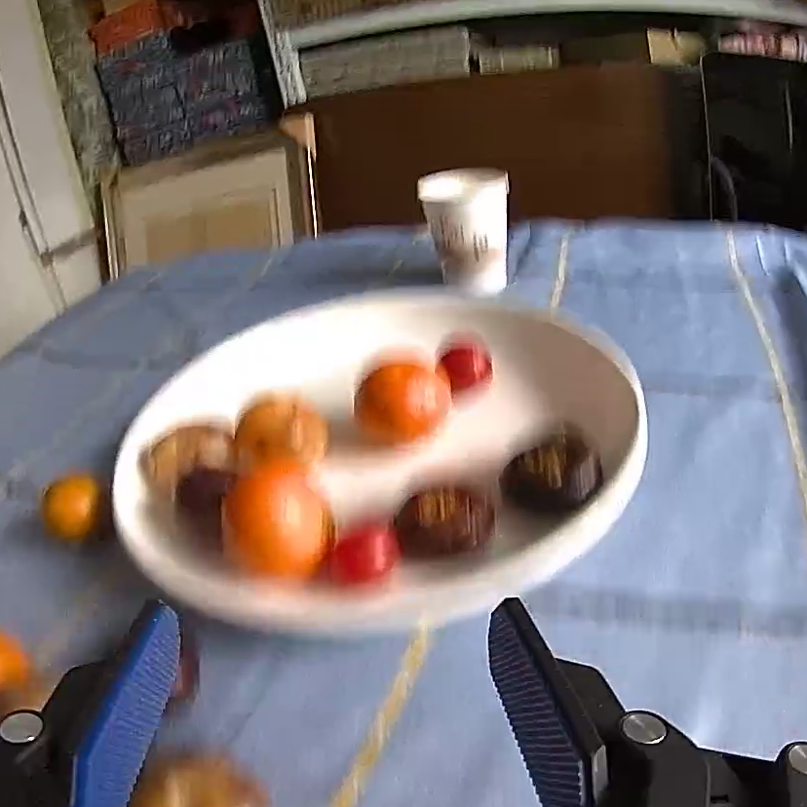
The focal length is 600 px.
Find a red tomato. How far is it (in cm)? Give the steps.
Location: (362, 556)
Opposite edges: (328, 561), (397, 547)
Span in pixels = √((397 - 328)² + (561 - 547)²) = 70 px
Real span ≈ 2.6 cm
Depth = focal length · real span / span in pixels = 600 · 2.6 / 70 = 22.3 cm
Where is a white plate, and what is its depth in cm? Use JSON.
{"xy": [557, 370], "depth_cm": 30.2}
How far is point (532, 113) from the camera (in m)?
1.026
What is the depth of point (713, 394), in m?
0.286
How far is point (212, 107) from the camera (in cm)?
135.2
